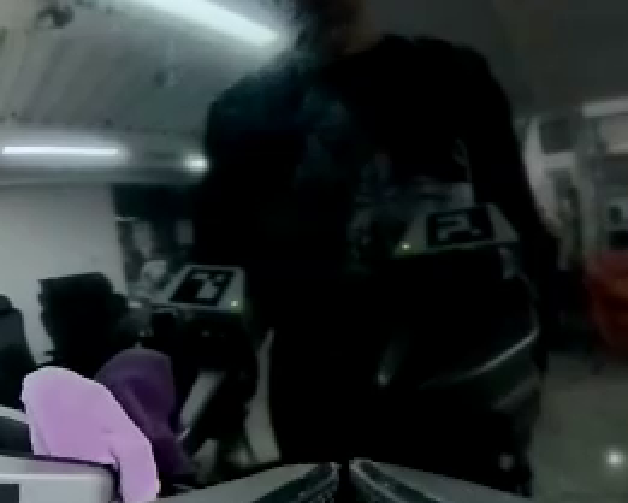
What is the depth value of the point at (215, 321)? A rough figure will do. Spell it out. thirty centimetres
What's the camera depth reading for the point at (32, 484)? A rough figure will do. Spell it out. thirteen centimetres
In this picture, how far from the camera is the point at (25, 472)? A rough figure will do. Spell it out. thirteen centimetres
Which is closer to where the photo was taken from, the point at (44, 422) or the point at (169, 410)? the point at (44, 422)
